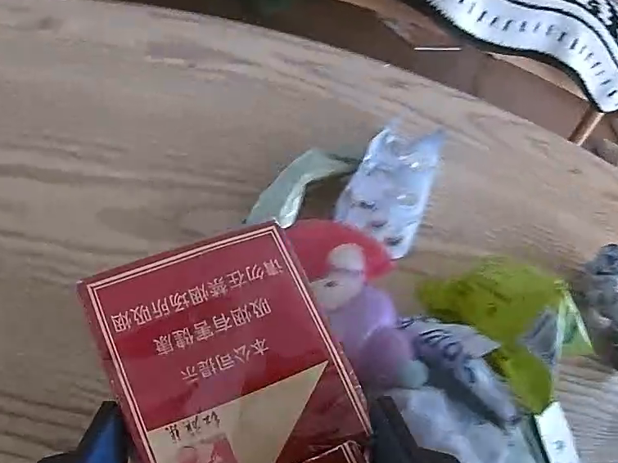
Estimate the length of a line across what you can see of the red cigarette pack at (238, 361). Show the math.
Actual span ≈ 5.3 cm
Opposite edges: (119, 403), (328, 331)
Apparent span = √((328 − 119)² + (403 − 331)²) = 221 px
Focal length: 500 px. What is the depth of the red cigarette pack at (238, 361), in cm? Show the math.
Distance = focal length × actual span ÷ apparent span = 500 × 5.3 ÷ 221 = 12.0 cm
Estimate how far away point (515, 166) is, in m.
0.332
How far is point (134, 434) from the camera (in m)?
0.107
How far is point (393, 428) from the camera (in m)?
0.103
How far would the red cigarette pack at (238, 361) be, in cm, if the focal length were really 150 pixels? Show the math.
Distance = focal length × actual span ÷ apparent span = 150 × 5.3 ÷ 221 = 3.6 cm
